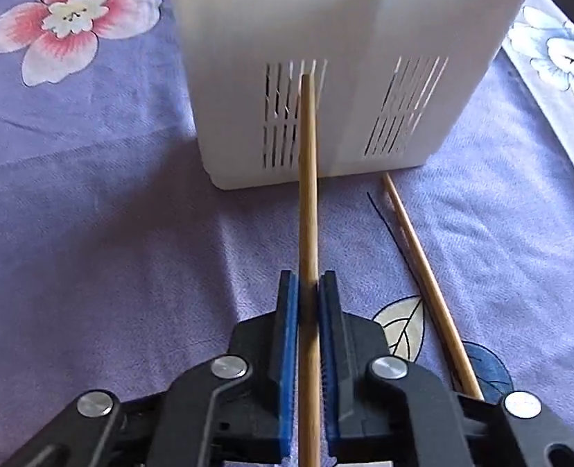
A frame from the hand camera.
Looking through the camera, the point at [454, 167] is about 0.248 m away.
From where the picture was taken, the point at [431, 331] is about 0.205 m away.
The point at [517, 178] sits 0.248 m from the camera.
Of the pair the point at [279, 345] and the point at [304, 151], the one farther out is the point at [304, 151].
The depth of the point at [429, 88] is 0.173 m.
